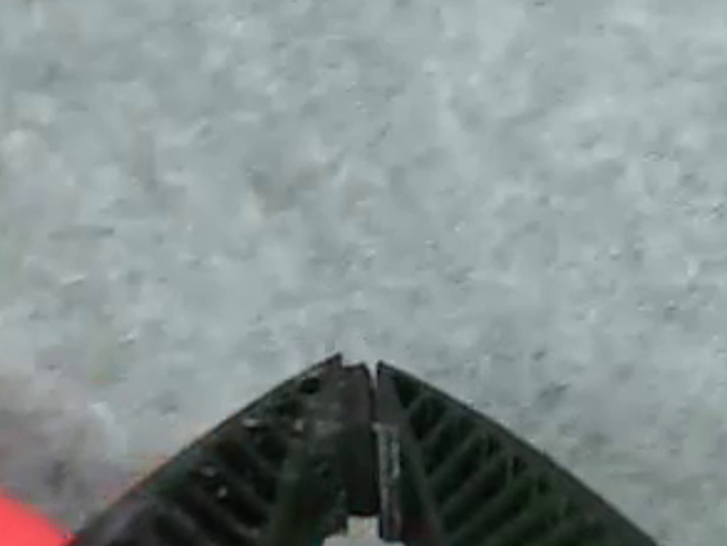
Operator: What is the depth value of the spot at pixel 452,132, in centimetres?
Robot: 17.4 cm
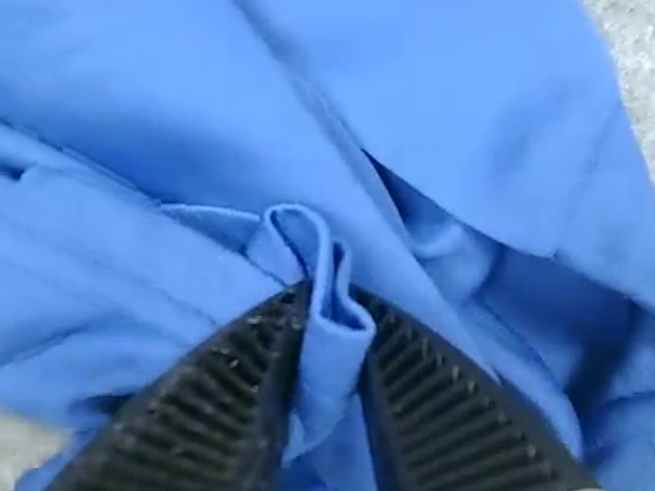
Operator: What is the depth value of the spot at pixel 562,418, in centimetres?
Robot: 15.1 cm
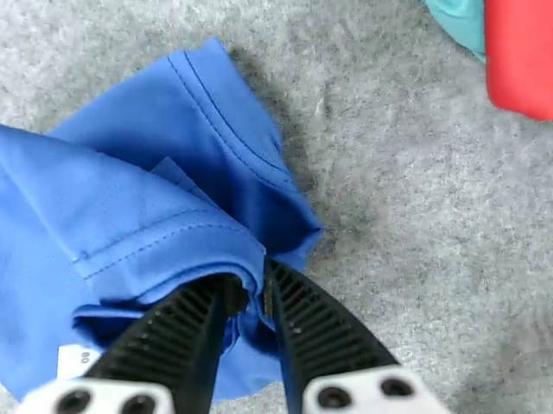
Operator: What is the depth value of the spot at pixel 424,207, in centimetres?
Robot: 21.3 cm
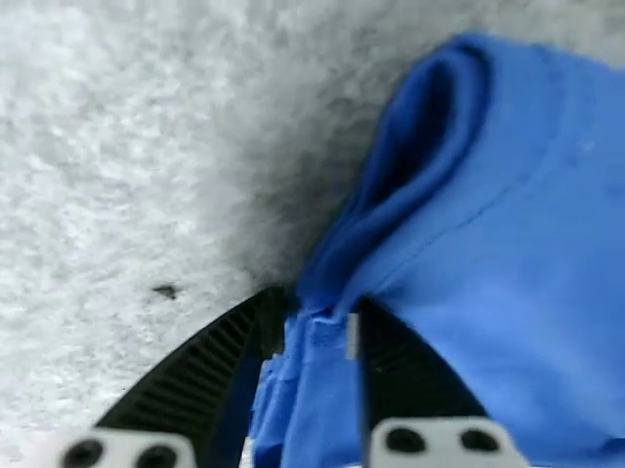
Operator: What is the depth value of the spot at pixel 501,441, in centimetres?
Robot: 7.6 cm
